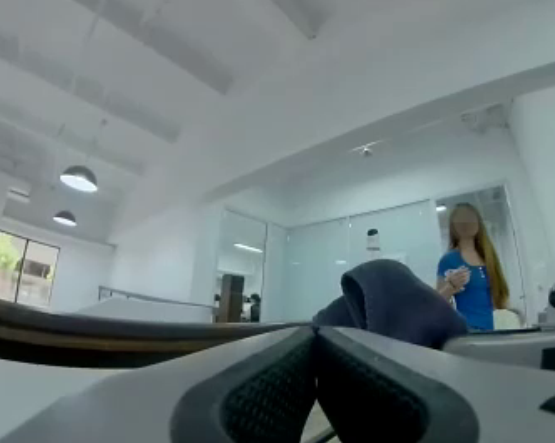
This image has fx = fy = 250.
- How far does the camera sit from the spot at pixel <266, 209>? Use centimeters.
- 510.1 centimeters
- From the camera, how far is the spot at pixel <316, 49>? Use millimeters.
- 2667 millimeters
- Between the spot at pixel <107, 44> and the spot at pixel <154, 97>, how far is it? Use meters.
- 1.147 meters
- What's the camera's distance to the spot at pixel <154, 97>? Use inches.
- 148.8 inches
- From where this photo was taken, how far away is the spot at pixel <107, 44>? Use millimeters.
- 2735 millimeters
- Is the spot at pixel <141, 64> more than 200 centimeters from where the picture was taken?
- yes
